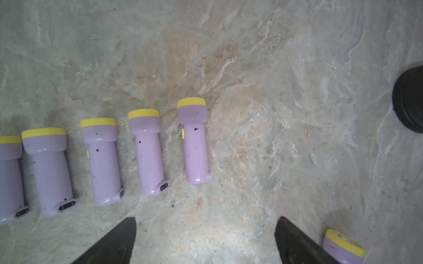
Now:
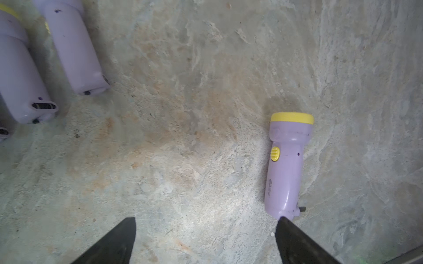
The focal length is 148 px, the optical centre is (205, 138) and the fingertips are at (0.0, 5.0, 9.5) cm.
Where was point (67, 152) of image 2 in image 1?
[163, 216]
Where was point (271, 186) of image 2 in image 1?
out of view
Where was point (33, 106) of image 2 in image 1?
[160, 188]
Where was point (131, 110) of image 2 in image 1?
[218, 196]
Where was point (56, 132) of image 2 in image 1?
[158, 199]
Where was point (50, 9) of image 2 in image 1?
[191, 127]
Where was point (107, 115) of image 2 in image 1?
[199, 195]
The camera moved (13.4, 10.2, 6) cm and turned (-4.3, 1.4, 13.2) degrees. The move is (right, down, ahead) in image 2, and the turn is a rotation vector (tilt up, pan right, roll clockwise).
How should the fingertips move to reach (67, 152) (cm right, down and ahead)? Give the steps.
Match in image 1: (163, 216)
Lens distortion: small
Without the rotation = (163, 216) rotated by (4.3, -1.4, -13.2) degrees = (178, 210)
Shift in x = 178 - 67 = 111 px
Pixels from centre = 178 - 205 = -27 px
Depth = (focal length * move right - pixels from centre * move ahead) / shift = (148 * 13.4 - (-27) * 6) / 111 = (1983.2 - (-162)) / 111 = 2145.2 / 111 = 19.3 cm
Right of the camera ~ -18.0 cm
Down from the camera ~ 1.6 cm
Offset = (right, down, depth) - fingertips = (-18.0, 1.6, 19.3) - (0.0, 5.0, 9.5) = (-18.0, -3.4, 9.8) cm
Is that point where the fingertips would close? no
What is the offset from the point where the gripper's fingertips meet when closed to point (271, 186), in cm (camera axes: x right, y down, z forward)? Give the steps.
Match in image 1: out of view, so can't triangulate
Depth ~ 18.8 cm
Right of the camera ~ 8.4 cm
Down from the camera ~ 5.8 cm
Offset = (right, down, depth) - fingertips = (8.4, 5.8, 18.8) - (0.0, 5.0, 9.5) = (8.4, 0.8, 9.3) cm
Is that point where the fingertips would close? no
